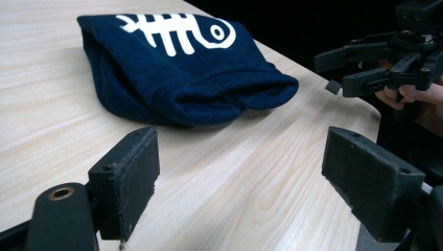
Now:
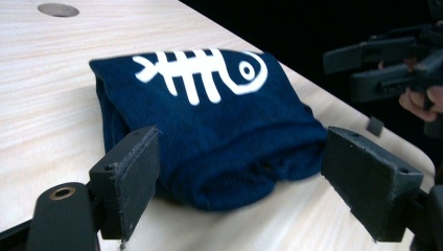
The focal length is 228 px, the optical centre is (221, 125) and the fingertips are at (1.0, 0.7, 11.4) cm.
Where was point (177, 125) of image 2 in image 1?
[157, 62]
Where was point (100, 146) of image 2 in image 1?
[91, 90]
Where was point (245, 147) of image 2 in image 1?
[215, 82]
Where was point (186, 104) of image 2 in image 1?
[164, 55]
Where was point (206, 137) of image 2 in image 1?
[182, 75]
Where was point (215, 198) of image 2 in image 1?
[190, 108]
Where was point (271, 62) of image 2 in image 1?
[239, 28]
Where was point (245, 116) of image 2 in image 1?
[214, 62]
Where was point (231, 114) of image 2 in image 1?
[203, 61]
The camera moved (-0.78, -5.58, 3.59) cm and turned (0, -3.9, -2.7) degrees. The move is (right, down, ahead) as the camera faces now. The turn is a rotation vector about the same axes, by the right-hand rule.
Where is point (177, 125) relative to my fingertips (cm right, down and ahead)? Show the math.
Match in image 1: (157, 62)
Lens distortion: small
Without the rotation = (157, 62) rotated by (0, 3.9, 2.7) degrees = (176, 60)
Parallax in y = 60 − 125 = -65 px
Pixels from centre = 60 − 125 = -65 px
Depth = (focal length × move down − pixels from centre × move ahead) ÷ parallax = (228 × (-5.58) − (-65) × 3.59) ÷ (-65) = (-1272.24 − (-233.35)) ÷ (-65) = -1038.89 ÷ (-65) = 16.0 cm
Right of the camera = (x − centre x) × depth ÷ focal length = (177 − 221) × 16.0 ÷ 228 = -3.1 cm
Down from the camera = (y − centre y) × depth ÷ focal length = (125 − 125) × 16.0 ÷ 228 = 0.0 cm
From the fingertips = (right, down, depth) − fingertips = (-3.1, 0.0, 16.0) − (1.0, 0.7, 11.4) = (-4.1, -0.7, 4.6) cm
Would closing now pinch that exact spot? no
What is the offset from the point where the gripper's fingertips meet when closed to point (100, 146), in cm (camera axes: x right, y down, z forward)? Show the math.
Match in image 1: (91, 90)
Lens distortion: small
Without the rotation = (91, 90) rotated by (0, 3.9, 2.7) degrees = (113, 86)
Parallax in y = 86 − 146 = -60 px
Pixels from centre = 86 − 125 = -39 px
Depth = (focal length × move down − pixels from centre × move ahead) ÷ parallax = (228 × (-5.58) − (-39) × 3.59) ÷ (-60) = (-1272.24 − (-140.01)) ÷ (-60) = -1132.23 ÷ (-60) = 18.9 cm
Right of the camera = (x − centre x) × depth ÷ focal length = (100 − 221) × 18.9 ÷ 228 = -10.0 cm
Down from the camera = (y − centre y) × depth ÷ focal length = (146 − 125) × 18.9 ÷ 228 = 1.7 cm
From the fingertips = (right, down, depth) − fingertips = (-10.0, 1.7, 18.9) − (1.0, 0.7, 11.4) = (-11.0, 1.0, 7.5) cm
Would closing now pinch that exact spot? no
